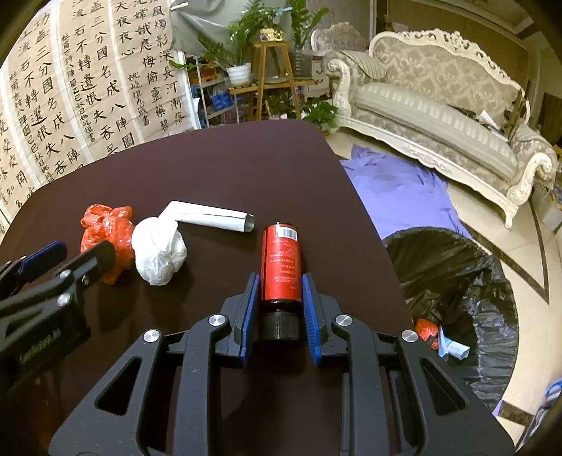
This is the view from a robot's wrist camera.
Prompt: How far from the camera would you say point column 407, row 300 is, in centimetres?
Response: Around 30.6 centimetres.

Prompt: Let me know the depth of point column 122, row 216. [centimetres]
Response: Around 14.7 centimetres.

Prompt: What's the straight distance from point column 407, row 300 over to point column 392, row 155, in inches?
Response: Around 53.6 inches.

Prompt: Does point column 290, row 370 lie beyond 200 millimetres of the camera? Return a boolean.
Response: False

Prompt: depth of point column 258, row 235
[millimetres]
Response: Around 159 millimetres.

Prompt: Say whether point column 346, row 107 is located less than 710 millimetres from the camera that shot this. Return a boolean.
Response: False

